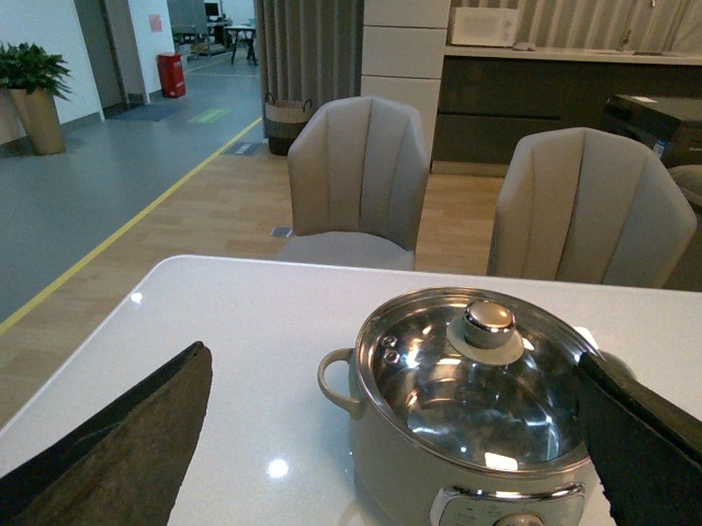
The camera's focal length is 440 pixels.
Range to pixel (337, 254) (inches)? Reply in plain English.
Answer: Approximately 58.2 inches.
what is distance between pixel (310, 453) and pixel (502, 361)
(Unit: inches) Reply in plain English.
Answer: Approximately 9.8 inches.
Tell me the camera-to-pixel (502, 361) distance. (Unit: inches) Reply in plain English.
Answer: About 14.3 inches from the camera.
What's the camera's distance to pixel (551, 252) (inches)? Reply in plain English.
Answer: The depth is 47.2 inches.
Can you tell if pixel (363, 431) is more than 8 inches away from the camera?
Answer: yes
